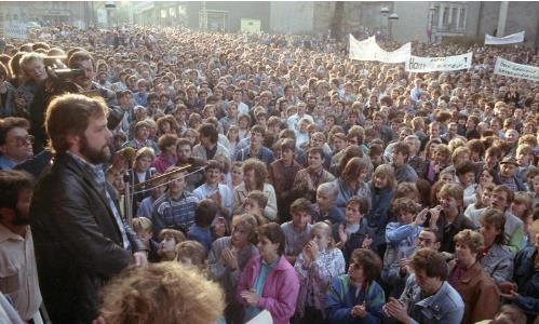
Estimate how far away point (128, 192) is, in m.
3.154
